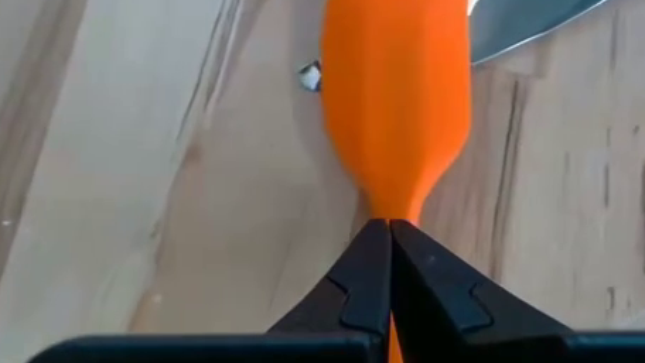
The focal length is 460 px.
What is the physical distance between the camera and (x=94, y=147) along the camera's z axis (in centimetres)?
13.1

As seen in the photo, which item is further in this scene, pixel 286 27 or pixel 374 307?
pixel 286 27

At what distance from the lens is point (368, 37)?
0.370ft

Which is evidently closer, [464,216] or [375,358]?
[375,358]

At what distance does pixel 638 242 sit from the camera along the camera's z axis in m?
0.120

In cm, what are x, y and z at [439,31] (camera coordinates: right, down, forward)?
(2.9, -3.7, 11.0)

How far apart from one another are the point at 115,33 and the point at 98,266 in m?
0.066

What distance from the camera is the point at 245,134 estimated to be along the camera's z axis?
0.421 ft

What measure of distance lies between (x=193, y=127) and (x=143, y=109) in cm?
1.5

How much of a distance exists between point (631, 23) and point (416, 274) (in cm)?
10.5

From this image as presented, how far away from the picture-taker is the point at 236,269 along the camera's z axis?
12.6cm

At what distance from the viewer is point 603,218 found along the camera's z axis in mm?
121

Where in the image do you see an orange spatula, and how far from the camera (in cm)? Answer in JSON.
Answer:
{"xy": [398, 60], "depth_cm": 11.1}

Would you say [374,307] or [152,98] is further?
[152,98]

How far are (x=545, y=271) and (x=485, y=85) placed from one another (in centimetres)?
5.3

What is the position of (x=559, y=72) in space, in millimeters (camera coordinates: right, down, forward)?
(67, -31, 124)

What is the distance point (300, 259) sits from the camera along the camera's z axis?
0.411 ft

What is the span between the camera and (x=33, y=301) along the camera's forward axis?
0.424 ft
